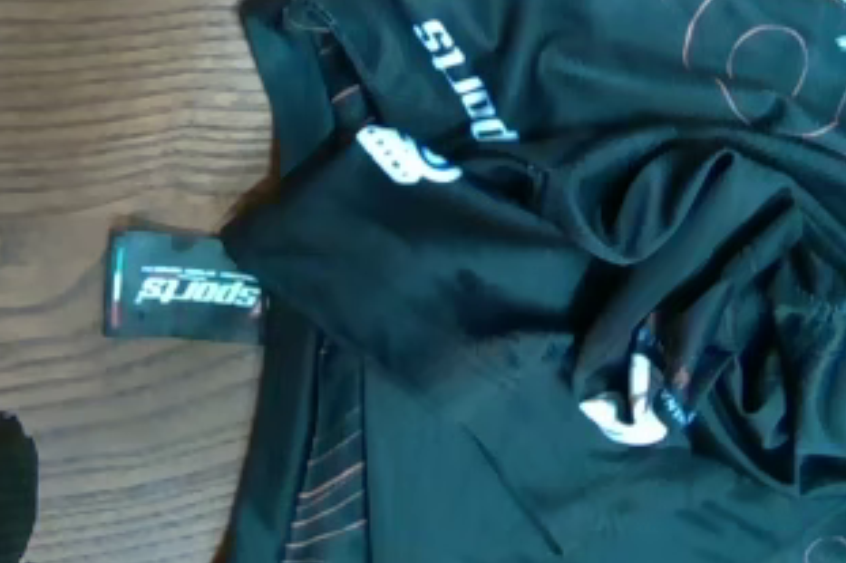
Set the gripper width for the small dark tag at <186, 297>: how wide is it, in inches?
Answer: Approximately 1.1 in.
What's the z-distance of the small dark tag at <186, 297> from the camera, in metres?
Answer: 0.245 m, roughly.
